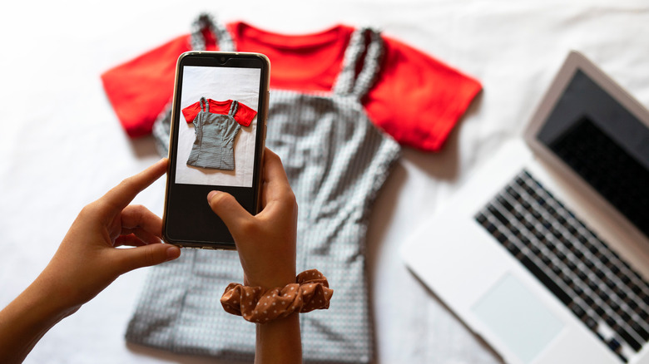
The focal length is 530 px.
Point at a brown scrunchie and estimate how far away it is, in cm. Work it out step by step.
Position in the image: (278, 298)
Opposite edges: (223, 307), (333, 290)
Span in the image = sqrt((333 - 223)^2 + (307 - 290)^2) = 111 px
Real span ≈ 8.9 cm
Distance from the camera = focal length * real span / span in the image = 530 * 8.9 / 111 = 42.5 cm
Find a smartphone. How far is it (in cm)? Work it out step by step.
Position in the image: (214, 143)
Opposite edges: (195, 246), (230, 53)
Span in the image = sqrt((230 - 195)^2 + (246 - 53)^2) = 196 px
Real span ≈ 17.4 cm
Distance from the camera = focal length * real span / span in the image = 530 * 17.4 / 196 = 47.1 cm
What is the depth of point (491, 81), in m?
0.69
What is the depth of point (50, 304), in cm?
41.5
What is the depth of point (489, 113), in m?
0.68
